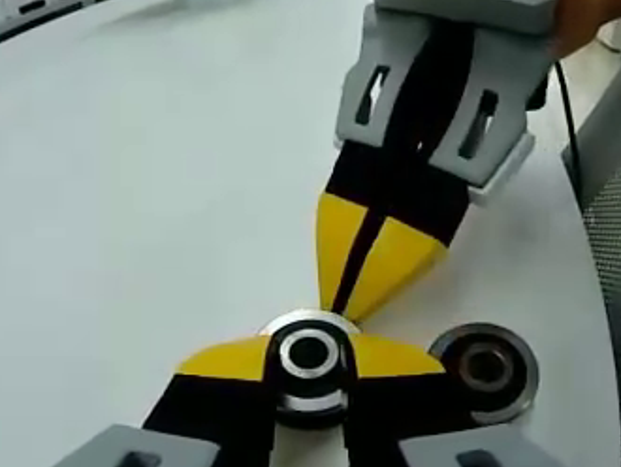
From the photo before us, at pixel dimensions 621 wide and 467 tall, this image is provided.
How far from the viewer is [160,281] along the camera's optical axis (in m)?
0.18

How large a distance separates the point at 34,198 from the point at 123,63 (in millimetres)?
296

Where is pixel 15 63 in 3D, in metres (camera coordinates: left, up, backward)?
(0.556, 0.281, -0.539)

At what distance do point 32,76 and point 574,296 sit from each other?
0.66 m

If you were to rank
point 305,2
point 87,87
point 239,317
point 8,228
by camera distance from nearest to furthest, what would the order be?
1. point 239,317
2. point 8,228
3. point 87,87
4. point 305,2

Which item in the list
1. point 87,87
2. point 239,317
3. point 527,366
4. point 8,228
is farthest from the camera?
point 87,87

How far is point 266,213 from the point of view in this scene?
0.21m

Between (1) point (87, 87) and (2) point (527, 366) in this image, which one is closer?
(2) point (527, 366)

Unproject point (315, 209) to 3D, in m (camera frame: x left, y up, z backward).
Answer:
(-0.002, 0.013, -0.215)

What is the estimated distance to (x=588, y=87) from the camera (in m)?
2.25

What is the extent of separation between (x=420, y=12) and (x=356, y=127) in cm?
5.4

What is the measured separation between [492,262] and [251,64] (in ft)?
1.09

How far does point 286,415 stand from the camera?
4.86 inches

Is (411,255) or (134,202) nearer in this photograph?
(411,255)

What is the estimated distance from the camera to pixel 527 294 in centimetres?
16.1

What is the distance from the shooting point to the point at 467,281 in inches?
6.74

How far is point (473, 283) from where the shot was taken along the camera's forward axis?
170 mm

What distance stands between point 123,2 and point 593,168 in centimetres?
121.2

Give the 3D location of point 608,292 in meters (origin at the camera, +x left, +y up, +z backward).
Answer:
(-0.164, -0.042, -0.176)

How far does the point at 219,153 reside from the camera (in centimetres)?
26.1

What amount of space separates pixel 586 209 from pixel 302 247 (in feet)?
0.61

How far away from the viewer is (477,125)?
12.6 centimetres
